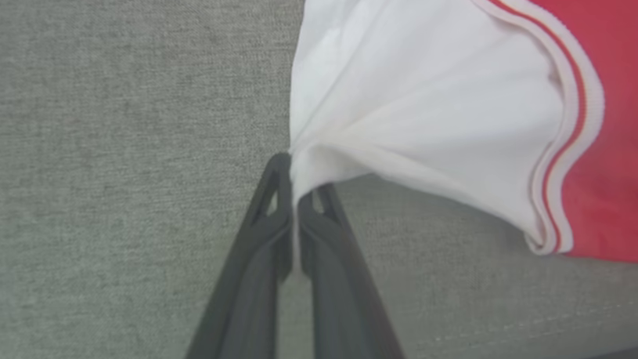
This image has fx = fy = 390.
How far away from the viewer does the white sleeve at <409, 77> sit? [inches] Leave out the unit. 5.3
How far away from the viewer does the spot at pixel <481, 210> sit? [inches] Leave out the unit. 5.7
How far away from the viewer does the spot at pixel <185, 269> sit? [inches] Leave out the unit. 5.4
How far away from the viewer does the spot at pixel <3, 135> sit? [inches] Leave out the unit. 5.2
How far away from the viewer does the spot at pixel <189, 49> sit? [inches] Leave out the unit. 5.5
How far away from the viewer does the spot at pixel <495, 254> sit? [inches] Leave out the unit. 5.8
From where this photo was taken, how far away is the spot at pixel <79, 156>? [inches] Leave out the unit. 5.3
